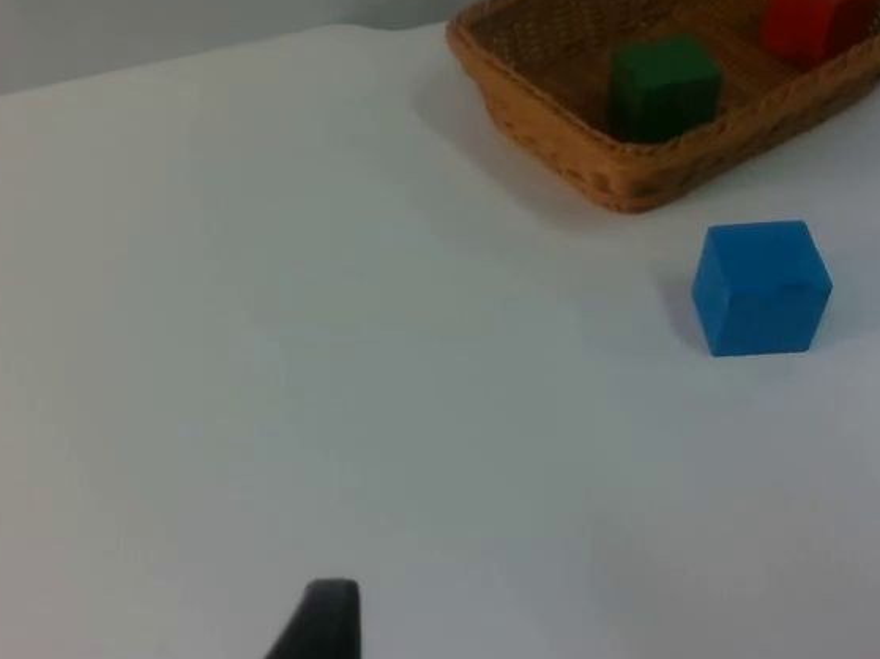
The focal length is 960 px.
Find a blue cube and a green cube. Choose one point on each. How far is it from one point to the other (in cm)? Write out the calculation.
Blue cube: at (764, 286), depth ≈ 47.9 cm
Green cube: at (666, 81), depth ≈ 56.9 cm
Offset across the image ≈ 13.0 cm
Depth offset = 56.9 - 47.9 = 9.0 cm
Distance = sqrt(offset across the image^2 + depth offset^2) = sqrt(13.0^2 + 9.0^2) = 15.8 cm
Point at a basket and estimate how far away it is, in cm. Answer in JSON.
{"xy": [535, 44], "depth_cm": 65.7}
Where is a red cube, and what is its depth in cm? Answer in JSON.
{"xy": [816, 21], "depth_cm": 62.5}
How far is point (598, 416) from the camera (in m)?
0.493
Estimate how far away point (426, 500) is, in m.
0.467
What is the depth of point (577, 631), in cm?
42.0
